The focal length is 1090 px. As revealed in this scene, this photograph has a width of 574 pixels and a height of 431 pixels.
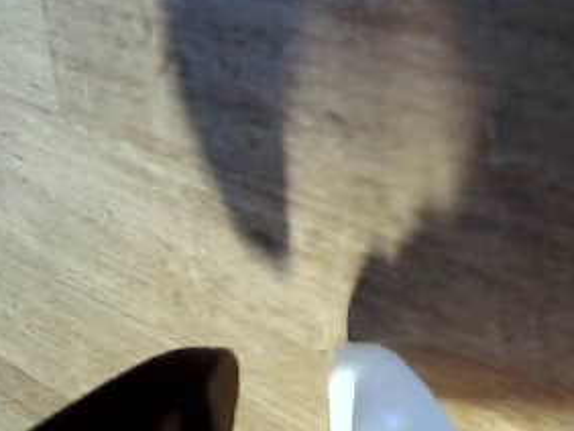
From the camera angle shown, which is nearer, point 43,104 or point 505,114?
point 505,114

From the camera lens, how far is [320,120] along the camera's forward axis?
0.366ft

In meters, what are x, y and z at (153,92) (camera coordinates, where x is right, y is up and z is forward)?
(-0.015, 0.014, 0.128)

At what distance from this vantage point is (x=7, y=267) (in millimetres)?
173

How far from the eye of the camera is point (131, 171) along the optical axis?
0.14 meters

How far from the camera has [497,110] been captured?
0.315 feet

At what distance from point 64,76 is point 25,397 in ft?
0.24

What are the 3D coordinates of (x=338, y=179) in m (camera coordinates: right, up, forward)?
(0.005, 0.004, 0.114)

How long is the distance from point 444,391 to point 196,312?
0.04 m

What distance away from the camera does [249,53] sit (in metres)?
0.11

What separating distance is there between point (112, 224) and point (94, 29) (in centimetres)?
2.9

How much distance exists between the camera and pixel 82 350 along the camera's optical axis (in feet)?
0.56

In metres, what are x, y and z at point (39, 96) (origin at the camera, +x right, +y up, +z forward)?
(-0.032, 0.016, 0.145)

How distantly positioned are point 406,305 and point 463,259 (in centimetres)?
1.1

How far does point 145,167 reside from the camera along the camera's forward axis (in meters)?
0.14

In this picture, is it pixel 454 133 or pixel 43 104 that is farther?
pixel 43 104

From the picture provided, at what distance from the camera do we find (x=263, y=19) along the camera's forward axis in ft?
0.36

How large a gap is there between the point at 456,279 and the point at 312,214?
1.9cm

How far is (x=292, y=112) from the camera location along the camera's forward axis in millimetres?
114

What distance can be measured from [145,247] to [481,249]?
0.05m
